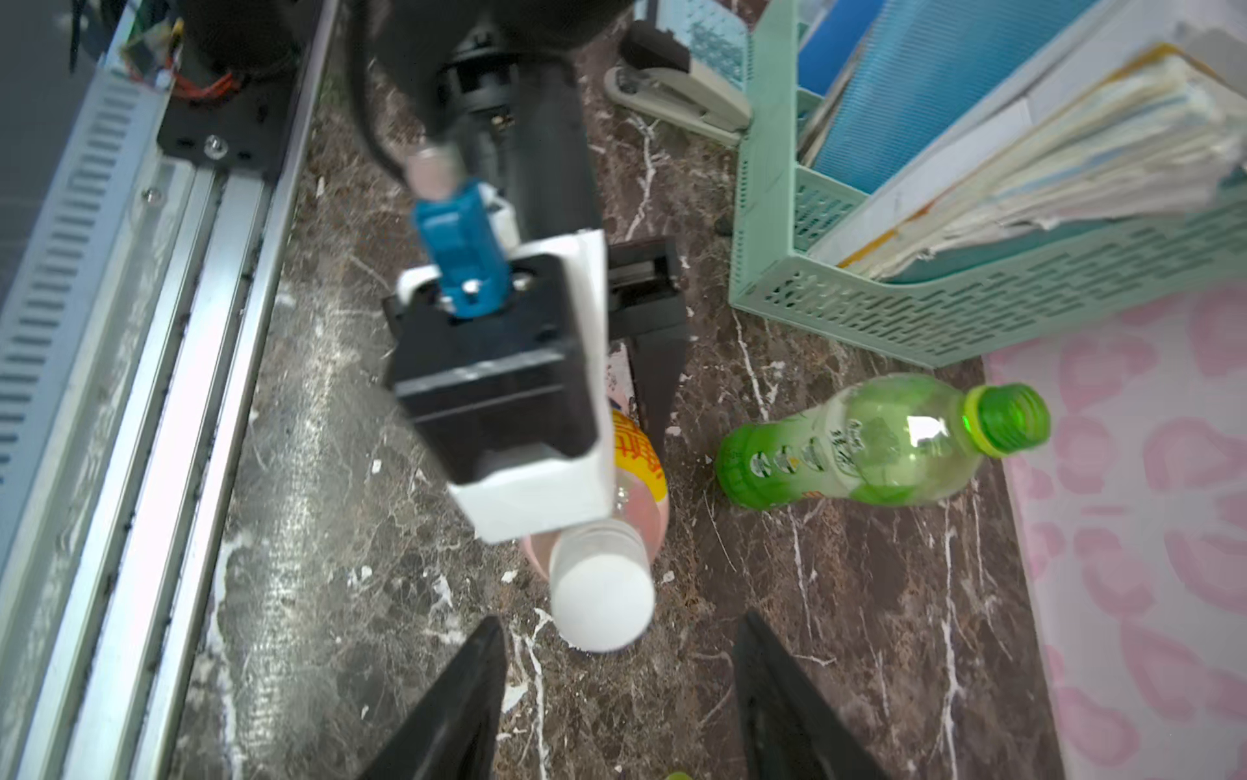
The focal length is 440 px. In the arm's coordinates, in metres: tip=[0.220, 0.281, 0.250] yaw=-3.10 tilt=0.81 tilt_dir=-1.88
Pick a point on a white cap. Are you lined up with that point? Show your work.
White cap: at (603, 602)
Spot straight below the gripper: (589, 617)
Error right in the image ≈ 0.003 m
Error up in the image ≈ 0.004 m
Image right, in the arm's axes = (cos(yaw), sin(yaw)) = (cos(-3.10), sin(-3.10)) = (-0.999, -0.042)
Image up, in the arm's axes = (-sin(yaw), cos(yaw)) = (0.042, -0.999)
Move = error right · image right + error up · image up = 0.003 · (-0.999, -0.042) + 0.004 · (0.042, -0.999) = (-0.003, -0.004) m
New position = tip + move = (0.220, 0.281) + (-0.003, -0.004) = (0.217, 0.277) m
Length of the move = √((-0.003)² + (-0.004)²) = 0.005 m
Lined up (within 0.02 m)? 0.005 < 0.02, so yes
